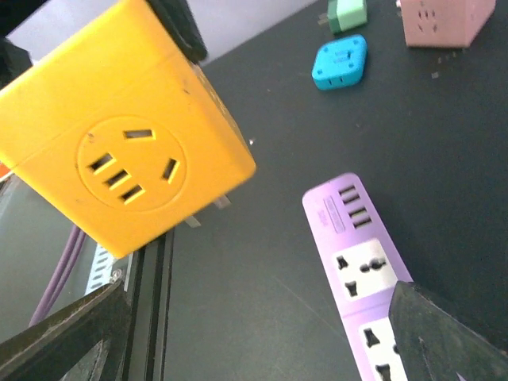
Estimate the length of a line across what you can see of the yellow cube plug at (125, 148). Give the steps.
Real span ≈ 5.8 cm
Endpoints: (53, 51), (179, 221)
Span in pixels = √((179 - 53)² + (221 - 51)²) = 212 px
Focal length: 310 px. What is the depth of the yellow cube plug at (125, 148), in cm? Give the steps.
Depth = focal length × real span / span in pixels = 310 × 5.8 / 212 = 8.5 cm
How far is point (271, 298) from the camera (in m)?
0.255
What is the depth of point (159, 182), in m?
0.096
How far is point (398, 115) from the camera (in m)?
0.291
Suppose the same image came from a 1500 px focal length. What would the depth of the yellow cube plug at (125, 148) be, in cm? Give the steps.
Depth = focal length × real span / span in pixels = 1500 × 5.8 / 212 = 41.0 cm
